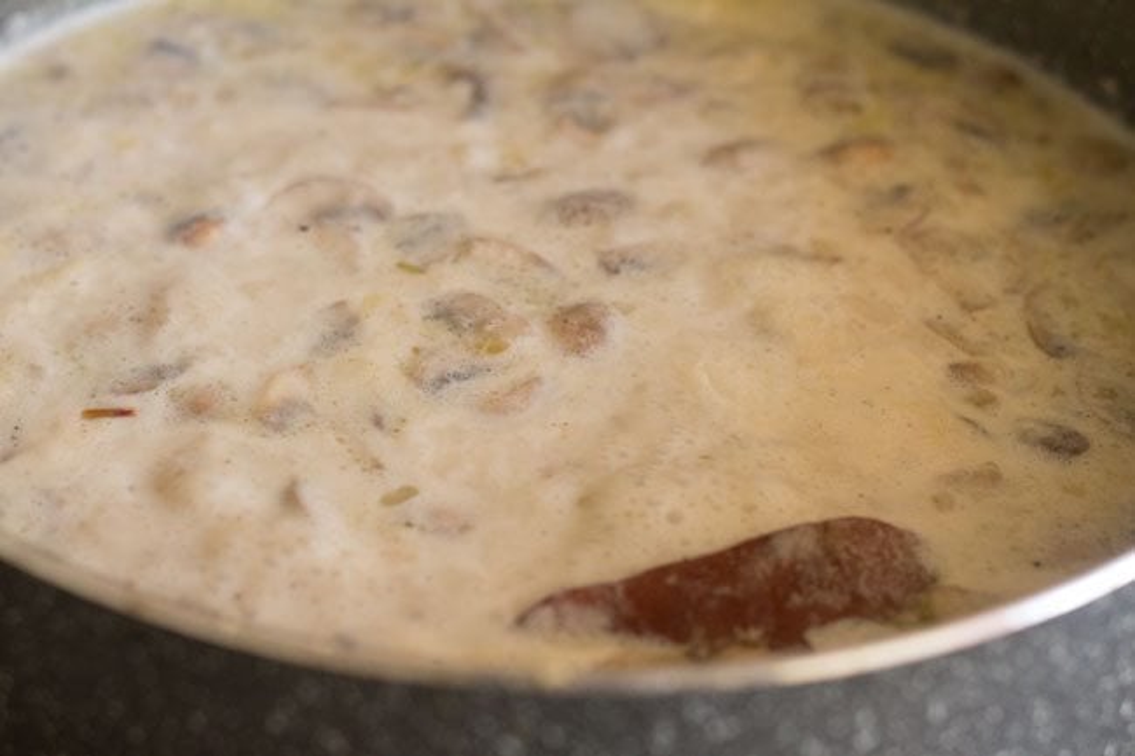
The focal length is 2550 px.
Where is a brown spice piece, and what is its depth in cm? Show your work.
Position in the image: (755, 591)
Opposite edges: (521, 625), (922, 563)
Apparent size = √((922 − 521)² + (625 − 563)²) = 406 px
Actual size ≈ 6.5 cm
Distance from the camera = focal length × actual size ÷ apparent size = 2550 × 6.5 ÷ 406 = 40.8 cm
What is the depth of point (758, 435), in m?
0.454
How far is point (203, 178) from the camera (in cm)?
52.5
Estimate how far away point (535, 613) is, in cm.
40.4
